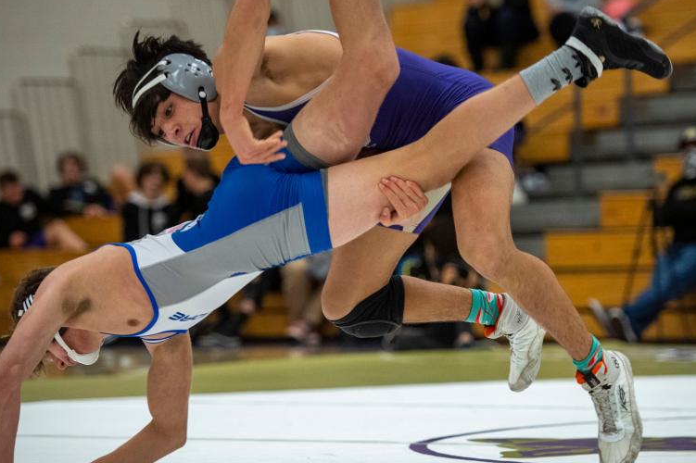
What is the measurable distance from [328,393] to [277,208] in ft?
15.1

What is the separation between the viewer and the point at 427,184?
596 centimetres

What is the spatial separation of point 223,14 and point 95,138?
1765 millimetres

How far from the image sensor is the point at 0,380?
5.24m

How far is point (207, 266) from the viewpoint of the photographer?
569 cm

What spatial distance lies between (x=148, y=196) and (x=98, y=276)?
13035 mm

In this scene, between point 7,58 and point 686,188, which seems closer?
point 686,188

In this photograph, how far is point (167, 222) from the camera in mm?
18182

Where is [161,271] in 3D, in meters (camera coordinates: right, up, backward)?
(-0.43, -0.09, -5.64)

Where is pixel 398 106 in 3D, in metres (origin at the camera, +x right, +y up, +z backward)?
(0.13, 0.33, -6.37)

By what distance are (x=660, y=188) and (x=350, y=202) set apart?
10.6 m

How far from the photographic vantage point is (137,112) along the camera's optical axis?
6.21 metres

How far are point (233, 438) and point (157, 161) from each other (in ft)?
39.1

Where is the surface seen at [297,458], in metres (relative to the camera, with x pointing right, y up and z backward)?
(-0.13, -0.60, -6.44)

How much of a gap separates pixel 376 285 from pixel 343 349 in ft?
30.6

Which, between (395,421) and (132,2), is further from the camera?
(132,2)

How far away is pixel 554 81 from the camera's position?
584 cm

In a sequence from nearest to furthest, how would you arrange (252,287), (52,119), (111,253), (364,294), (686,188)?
1. (111,253)
2. (364,294)
3. (686,188)
4. (252,287)
5. (52,119)

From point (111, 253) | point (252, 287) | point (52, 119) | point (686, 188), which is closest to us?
point (111, 253)

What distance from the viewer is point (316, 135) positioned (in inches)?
238

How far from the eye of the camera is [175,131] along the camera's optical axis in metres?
6.22

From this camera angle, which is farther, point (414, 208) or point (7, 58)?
point (7, 58)

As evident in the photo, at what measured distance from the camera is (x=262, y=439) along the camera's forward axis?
7328mm
